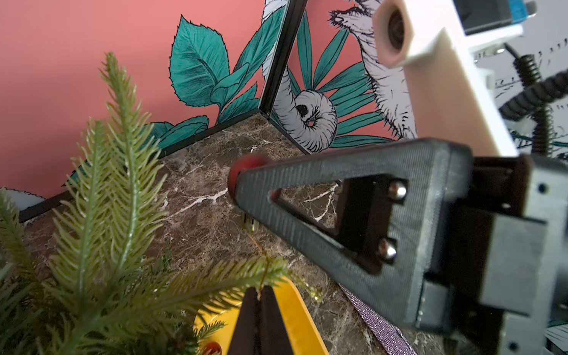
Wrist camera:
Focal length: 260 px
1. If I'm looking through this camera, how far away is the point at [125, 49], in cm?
Roughly 39.3 cm from the viewpoint.
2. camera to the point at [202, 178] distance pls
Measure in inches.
Around 22.1 in.
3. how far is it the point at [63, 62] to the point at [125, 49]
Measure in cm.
Estimated: 9.1 cm.
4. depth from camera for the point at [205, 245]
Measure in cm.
Roughly 47.9 cm from the viewpoint.
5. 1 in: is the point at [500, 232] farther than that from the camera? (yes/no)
yes
